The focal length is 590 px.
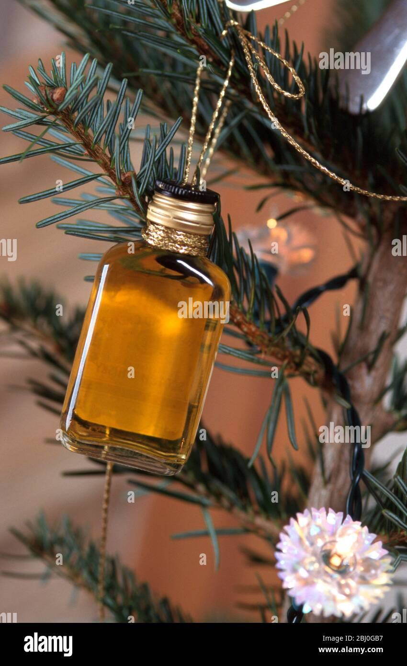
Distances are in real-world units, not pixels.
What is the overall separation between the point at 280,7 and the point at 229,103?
567 millimetres

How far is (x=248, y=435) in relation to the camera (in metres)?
0.90

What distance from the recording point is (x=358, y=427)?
260 millimetres

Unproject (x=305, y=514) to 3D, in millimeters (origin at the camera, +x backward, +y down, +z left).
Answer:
(-211, 64, -36)

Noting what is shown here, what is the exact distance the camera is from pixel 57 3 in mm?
325

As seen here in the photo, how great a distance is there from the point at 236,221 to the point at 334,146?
0.66 metres

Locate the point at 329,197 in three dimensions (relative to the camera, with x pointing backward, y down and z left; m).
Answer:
(-0.32, -0.07, -0.07)

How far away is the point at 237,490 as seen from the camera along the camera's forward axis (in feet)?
1.17

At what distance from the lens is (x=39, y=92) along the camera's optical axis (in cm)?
20

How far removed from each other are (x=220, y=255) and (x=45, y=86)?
0.33ft

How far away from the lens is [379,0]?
424 mm

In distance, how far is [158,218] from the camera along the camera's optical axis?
22 cm

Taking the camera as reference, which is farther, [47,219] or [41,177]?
[41,177]

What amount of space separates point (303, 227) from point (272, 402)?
0.27m

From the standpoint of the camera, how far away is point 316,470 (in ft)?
1.10

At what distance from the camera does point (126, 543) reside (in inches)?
39.5

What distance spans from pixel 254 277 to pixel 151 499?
0.84 meters

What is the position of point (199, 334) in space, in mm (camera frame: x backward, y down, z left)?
(-229, 0, 2)

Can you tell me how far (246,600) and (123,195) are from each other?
96 cm

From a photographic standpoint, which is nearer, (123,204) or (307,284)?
(123,204)
